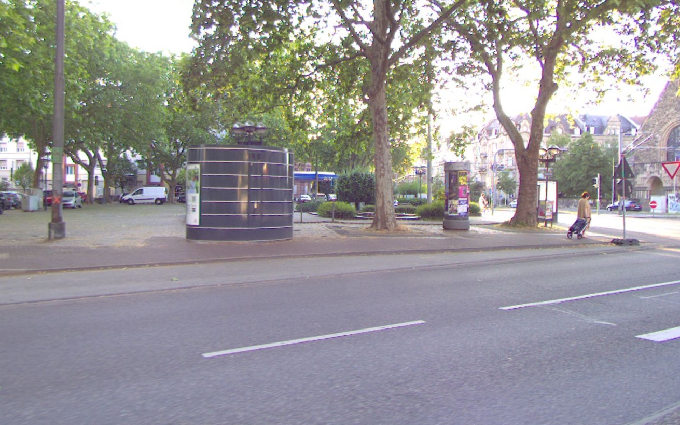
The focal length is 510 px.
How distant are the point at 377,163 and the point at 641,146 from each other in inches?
3089

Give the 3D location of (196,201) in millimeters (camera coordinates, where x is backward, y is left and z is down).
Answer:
(-14547, 4174, -325)

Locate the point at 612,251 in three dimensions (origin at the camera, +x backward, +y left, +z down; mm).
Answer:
(-14859, -7519, 1034)

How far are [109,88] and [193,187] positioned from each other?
27.8 m

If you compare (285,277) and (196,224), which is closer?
(285,277)

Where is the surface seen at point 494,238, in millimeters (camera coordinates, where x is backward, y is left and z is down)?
(-17161, -4992, 820)

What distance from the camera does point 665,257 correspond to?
1344 centimetres

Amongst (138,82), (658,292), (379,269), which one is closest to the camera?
(658,292)

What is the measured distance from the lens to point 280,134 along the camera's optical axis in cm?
6138

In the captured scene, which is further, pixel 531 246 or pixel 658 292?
pixel 531 246

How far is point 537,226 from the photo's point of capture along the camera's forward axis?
23.4 metres

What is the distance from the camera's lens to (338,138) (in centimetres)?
2748

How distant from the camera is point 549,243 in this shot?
17429 mm

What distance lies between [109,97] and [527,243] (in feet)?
110

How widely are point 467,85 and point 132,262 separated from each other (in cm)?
2612

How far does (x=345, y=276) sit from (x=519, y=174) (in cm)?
1647

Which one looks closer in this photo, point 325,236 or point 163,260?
point 163,260

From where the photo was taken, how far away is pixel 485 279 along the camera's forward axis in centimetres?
969

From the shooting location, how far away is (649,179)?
264 ft

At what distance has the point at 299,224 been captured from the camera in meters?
20.6

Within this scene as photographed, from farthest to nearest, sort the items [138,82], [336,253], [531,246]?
1. [138,82]
2. [531,246]
3. [336,253]

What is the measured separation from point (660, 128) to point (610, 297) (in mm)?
85647

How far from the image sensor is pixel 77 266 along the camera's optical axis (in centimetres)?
1056
